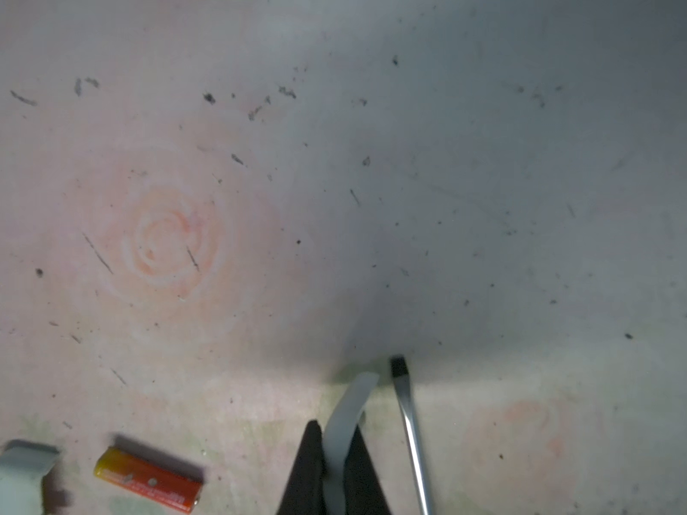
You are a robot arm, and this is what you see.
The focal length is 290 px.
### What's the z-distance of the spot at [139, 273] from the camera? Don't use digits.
Eleven centimetres.

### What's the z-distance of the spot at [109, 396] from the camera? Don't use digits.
Twelve centimetres.

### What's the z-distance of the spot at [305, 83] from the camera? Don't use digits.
Nine centimetres.

